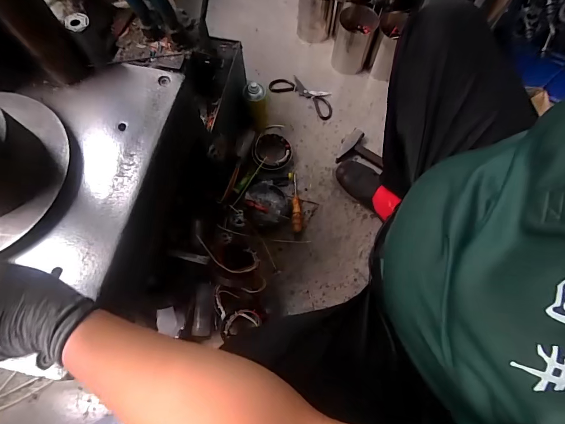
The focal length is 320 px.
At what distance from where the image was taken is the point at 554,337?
0.639 ft

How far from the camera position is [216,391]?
0.27 metres

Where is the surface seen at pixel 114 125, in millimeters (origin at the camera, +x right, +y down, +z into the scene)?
(-258, -133, 485)

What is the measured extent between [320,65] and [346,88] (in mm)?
134

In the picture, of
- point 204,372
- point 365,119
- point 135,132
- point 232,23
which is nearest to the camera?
point 204,372

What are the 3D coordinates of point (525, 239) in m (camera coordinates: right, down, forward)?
(0.196, 0.022, 0.255)

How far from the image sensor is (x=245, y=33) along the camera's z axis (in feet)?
3.77

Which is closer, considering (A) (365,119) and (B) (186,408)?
(B) (186,408)

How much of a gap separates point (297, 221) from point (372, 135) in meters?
0.38

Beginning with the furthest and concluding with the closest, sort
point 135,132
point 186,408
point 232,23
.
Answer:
point 232,23 → point 135,132 → point 186,408

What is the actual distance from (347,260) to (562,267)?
65.0 cm

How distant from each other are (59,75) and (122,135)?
14.4 centimetres

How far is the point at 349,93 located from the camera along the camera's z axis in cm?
105.3

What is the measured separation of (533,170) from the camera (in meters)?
0.29

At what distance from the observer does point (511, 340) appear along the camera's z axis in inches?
8.42

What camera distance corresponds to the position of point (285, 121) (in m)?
1.00

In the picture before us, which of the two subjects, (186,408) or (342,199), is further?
(342,199)

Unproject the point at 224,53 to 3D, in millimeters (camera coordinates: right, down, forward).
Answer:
(-143, -391, 782)

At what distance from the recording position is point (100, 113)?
0.49 meters

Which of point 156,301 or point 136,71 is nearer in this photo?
point 136,71

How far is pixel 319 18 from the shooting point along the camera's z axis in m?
1.06

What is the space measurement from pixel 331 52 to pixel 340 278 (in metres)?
0.79

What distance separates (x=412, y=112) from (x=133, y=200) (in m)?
0.50
